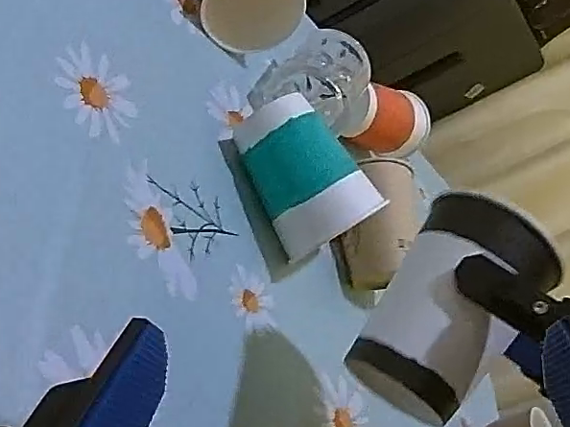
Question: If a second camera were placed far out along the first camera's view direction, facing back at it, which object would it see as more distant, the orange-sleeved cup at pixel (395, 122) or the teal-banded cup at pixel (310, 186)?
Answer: The teal-banded cup.

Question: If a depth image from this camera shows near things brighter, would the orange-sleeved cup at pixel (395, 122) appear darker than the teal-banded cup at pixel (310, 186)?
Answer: Yes.

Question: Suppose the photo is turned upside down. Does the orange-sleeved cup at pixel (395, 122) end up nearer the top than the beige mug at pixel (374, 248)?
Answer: No.

